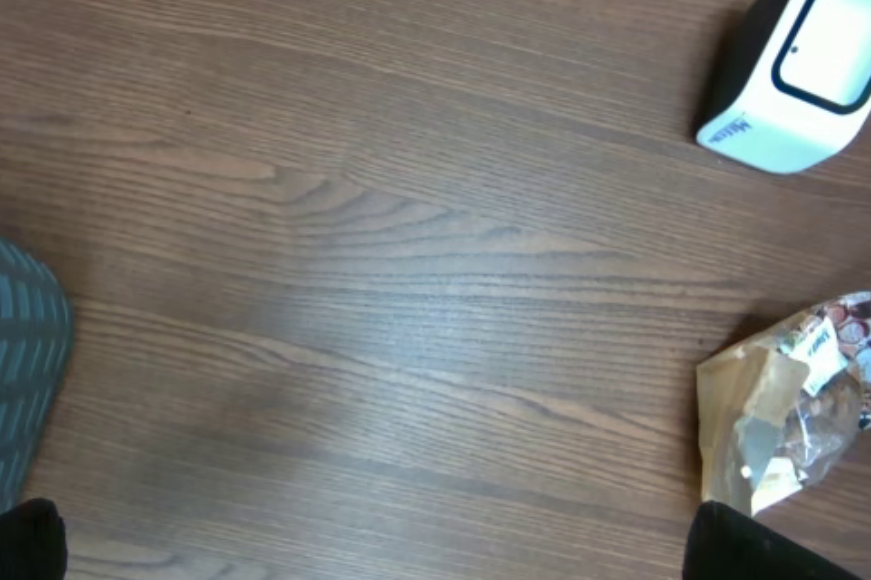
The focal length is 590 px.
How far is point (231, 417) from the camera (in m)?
0.419
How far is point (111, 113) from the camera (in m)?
0.415
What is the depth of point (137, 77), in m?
0.418
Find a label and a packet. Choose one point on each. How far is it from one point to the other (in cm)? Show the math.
Label: pixel (819, 352), depth ≈ 41.0 cm
Packet: pixel (793, 386), depth ≈ 40.7 cm
Offset in the image plane ≈ 3.1 cm
Depth offset = 41.0 - 40.7 = 0.3 cm
Total distance = √(offset in the image plane² + depth offset²) = √(3.1² + 0.3²) = 3.1 cm
